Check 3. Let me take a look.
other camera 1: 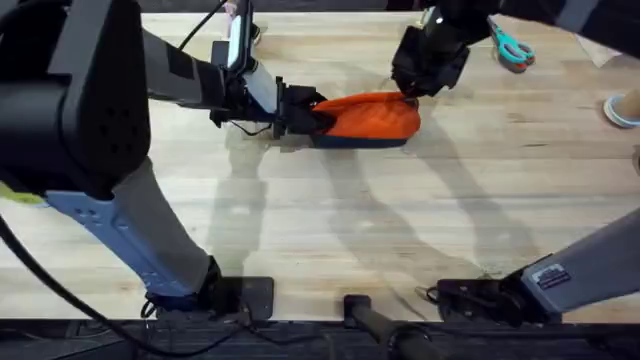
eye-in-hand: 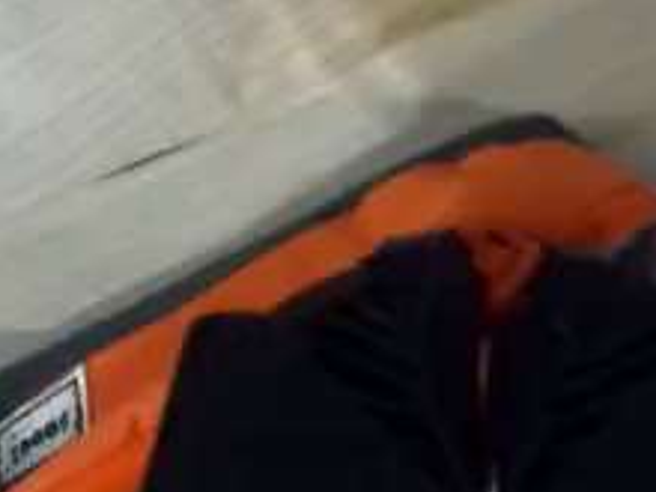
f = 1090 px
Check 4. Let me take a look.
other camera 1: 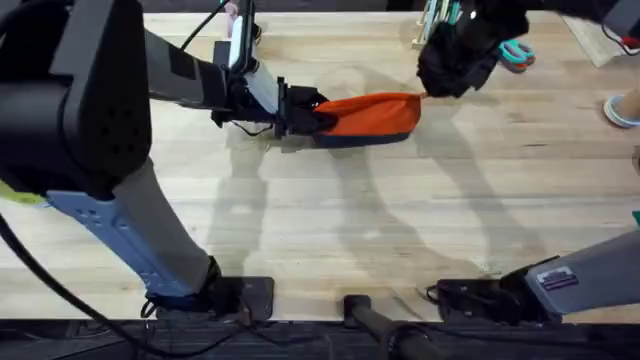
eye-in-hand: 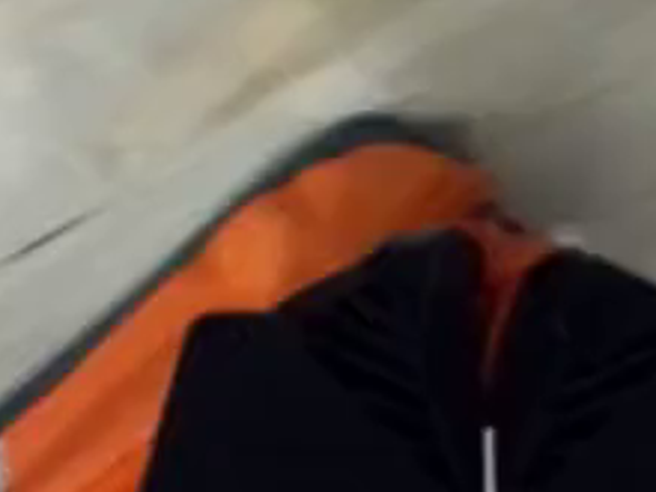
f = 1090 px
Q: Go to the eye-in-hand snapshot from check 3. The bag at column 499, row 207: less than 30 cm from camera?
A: Yes.
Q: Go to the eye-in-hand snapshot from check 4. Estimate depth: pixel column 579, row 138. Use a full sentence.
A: In camera coordinates, pixel column 579, row 138 has a depth of 29.3 cm.
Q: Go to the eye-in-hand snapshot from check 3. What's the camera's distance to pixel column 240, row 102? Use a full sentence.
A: In camera coordinates, pixel column 240, row 102 has a depth of 29.6 cm.
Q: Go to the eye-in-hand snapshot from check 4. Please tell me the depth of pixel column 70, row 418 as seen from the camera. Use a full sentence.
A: The camera sees pixel column 70, row 418 at a depth of 29.4 cm.
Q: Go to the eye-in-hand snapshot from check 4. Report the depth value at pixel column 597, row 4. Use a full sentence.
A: Along the camera's viewing axis, pixel column 597, row 4 is 27.9 cm out.
